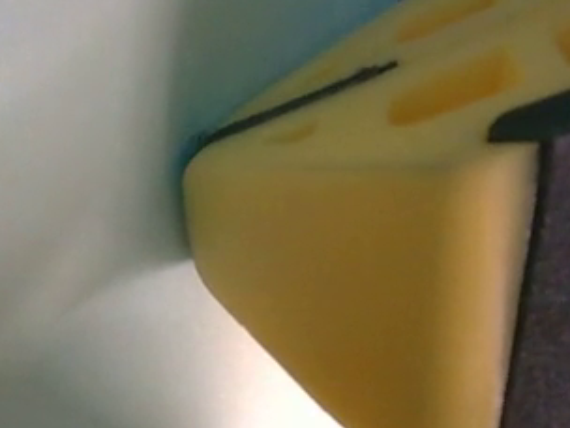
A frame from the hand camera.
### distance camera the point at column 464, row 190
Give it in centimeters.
4.7 cm

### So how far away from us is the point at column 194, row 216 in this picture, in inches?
3.0 in

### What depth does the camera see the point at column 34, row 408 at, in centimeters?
6.9 cm

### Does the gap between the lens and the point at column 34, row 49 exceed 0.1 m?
no

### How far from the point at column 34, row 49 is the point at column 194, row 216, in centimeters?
2.2 cm

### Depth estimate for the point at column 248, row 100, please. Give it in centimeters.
8.4 cm

